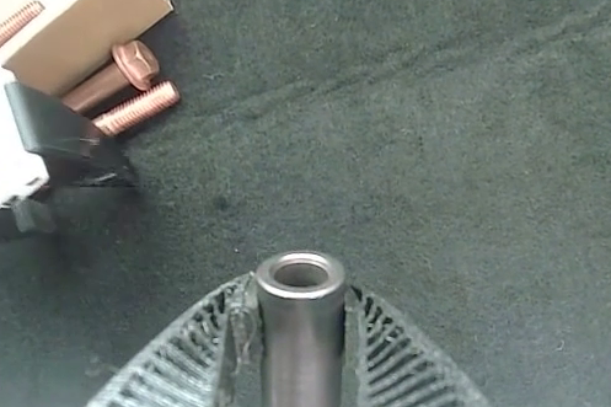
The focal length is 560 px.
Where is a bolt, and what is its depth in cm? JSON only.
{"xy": [134, 68], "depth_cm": 22.2}
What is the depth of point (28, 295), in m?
0.24
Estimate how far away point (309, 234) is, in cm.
22.2
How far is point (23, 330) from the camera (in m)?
0.24
